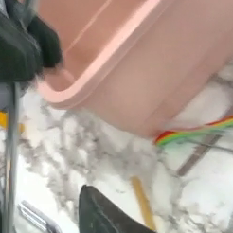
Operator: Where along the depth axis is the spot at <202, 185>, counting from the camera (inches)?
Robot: It's about 16.0 in away.
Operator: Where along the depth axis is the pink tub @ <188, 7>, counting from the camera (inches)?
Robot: It's about 14.0 in away.
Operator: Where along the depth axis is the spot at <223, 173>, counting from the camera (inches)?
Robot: It's about 15.8 in away.
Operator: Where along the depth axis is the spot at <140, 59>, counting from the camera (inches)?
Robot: It's about 14.1 in away.
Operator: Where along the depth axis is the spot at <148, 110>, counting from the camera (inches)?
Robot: It's about 16.0 in away.
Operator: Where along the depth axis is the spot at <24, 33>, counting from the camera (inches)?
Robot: It's about 5.0 in away.
